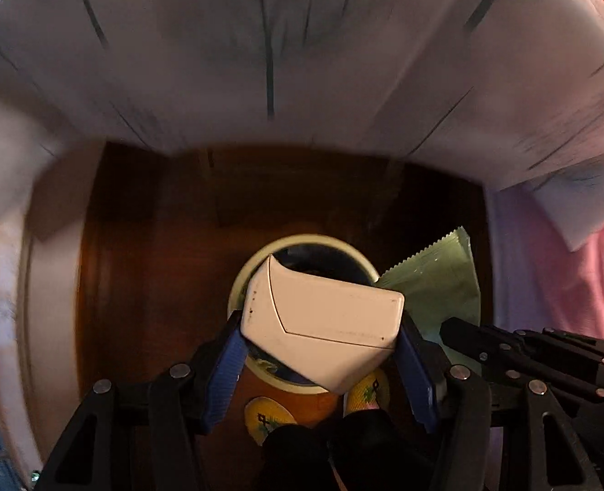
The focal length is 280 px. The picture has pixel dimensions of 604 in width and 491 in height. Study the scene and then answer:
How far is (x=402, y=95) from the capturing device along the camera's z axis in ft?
0.43

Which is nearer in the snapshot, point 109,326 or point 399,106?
point 399,106

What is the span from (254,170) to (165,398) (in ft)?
1.57

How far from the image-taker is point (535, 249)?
0.33m

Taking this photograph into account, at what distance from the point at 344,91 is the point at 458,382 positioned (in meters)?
0.14

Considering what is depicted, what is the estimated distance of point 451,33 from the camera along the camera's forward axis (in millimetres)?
83

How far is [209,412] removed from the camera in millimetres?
63

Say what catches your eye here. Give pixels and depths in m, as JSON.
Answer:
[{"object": "white box", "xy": [322, 325], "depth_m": 0.093}, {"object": "dark wood floor", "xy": [144, 256], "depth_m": 0.607}]

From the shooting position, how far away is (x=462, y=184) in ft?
1.78

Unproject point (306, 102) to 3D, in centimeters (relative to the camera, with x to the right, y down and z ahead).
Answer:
(0.2, -8.1, 14.5)

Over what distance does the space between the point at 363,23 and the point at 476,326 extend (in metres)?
0.15

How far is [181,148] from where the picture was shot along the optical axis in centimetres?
19.4

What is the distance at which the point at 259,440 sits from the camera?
0.51 m

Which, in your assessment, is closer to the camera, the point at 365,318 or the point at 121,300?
the point at 365,318

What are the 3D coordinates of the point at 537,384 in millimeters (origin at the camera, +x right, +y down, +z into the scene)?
(69, 42, 54)

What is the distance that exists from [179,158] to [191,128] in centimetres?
57.4

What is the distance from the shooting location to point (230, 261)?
0.63 m

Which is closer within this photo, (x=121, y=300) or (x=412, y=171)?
(x=121, y=300)
